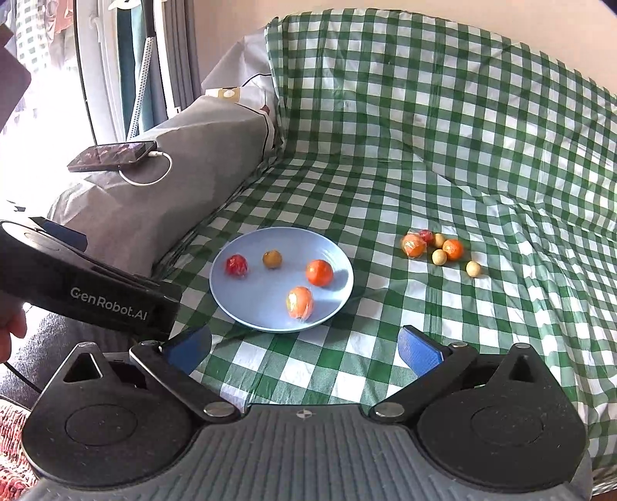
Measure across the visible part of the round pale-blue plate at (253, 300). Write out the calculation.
Actual size ≈ 19.4 cm
Edge pixels: (209, 279), (353, 279)
Size in the image = 353 − 209 = 144 px
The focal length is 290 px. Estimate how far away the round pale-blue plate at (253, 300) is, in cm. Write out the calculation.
Distance from the camera = focal length × actual size ÷ size in the image = 290 × 19.4 ÷ 144 = 39.1 cm
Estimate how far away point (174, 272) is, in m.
0.407
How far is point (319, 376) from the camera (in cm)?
30.5
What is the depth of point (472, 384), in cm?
7.5
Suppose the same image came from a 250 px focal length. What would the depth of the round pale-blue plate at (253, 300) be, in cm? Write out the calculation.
Distance from the camera = focal length × actual size ÷ size in the image = 250 × 19.4 ÷ 144 = 33.7 cm
